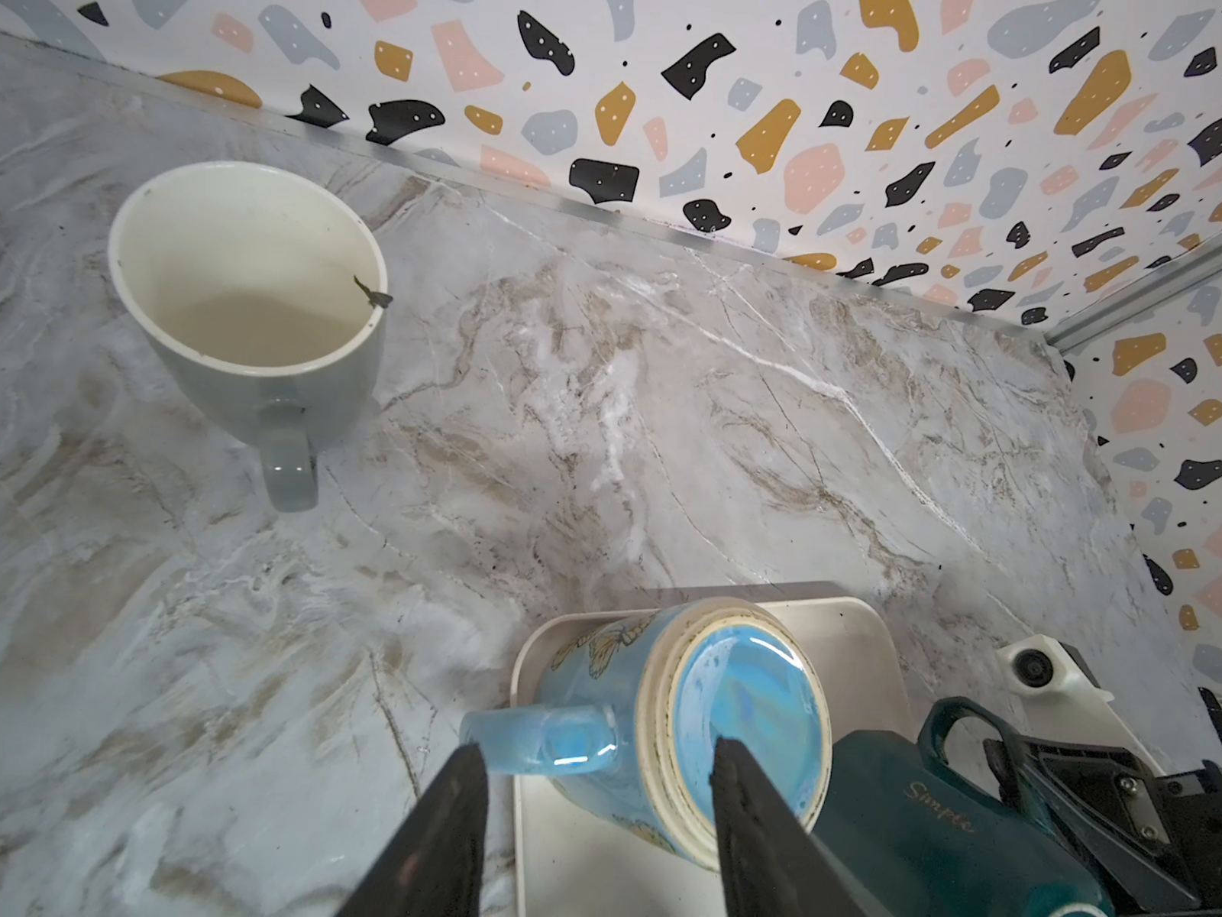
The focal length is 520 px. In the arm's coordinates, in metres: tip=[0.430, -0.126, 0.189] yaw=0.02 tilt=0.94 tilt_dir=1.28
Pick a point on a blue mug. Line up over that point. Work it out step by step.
Blue mug: at (682, 676)
Spot straight below the gripper: (451, 748)
Gap right in the image ≈ 0.055 m
Gap up in the image ≈ 0.023 m
Image right, in the arm's axes = (cos(yaw), sin(yaw)) = (cos(0.02), sin(0.02)) = (1.000, 0.020)
Image up, in the arm's axes = (-sin(yaw), cos(yaw)) = (-0.020, 1.000)
Move = gap right · image right + gap up · image up = 0.055 · (1.000, 0.020) + 0.023 · (-0.020, 1.000) = (0.055, 0.024) m
New position = tip + move = (0.430, -0.126) + (0.055, 0.024) = (0.485, -0.102) m
Length of the move = √(0.055² + 0.024²) = 0.060 m
Lined up before the move (within 0.02 m)? 0.060 ≥ 0.02, so no
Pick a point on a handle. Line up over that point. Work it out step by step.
Handle: at (539, 740)
Spot straight below the gripper: (451, 748)
Gap right in the image ≈ 0.014 m
Gap up in the image ≈ 0.005 m
Image right, in the arm's axes = (cos(yaw), sin(yaw)) = (cos(0.02), sin(0.02)) = (1.000, 0.020)
Image up, in the arm's axes = (-sin(yaw), cos(yaw)) = (-0.020, 1.000)
Move = gap right · image right + gap up · image up = 0.014 · (1.000, 0.020) + 0.005 · (-0.020, 1.000) = (0.014, 0.005) m
New position = tip + move = (0.430, -0.126) + (0.014, 0.005) = (0.444, -0.121) m
Length of the move = √(0.014² + 0.005²) = 0.015 m
Lined up before the move (within 0.02 m)? 0.015 < 0.02, so yes
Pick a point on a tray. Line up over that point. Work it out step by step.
Tray: at (590, 870)
Spot straight below the gripper: (451, 748)
Gap right in the image ≈ 0.072 m
Gap up in the image ≈ -0.050 m
Image right, in the arm's axes = (cos(yaw), sin(yaw)) = (cos(0.02), sin(0.02)) = (1.000, 0.020)
Image up, in the arm's axes = (-sin(yaw), cos(yaw)) = (-0.020, 1.000)
Move = gap right · image right + gap up · image up = 0.072 · (1.000, 0.020) + (-0.050) · (-0.020, 1.000) = (0.073, -0.049) m
New position = tip + move = (0.430, -0.126) + (0.073, -0.049) = (0.503, -0.175) m
Length of the move = √(0.073² + (-0.049)²) = 0.088 m
Lined up before the move (within 0.02 m)? 0.088 ≥ 0.02, so no
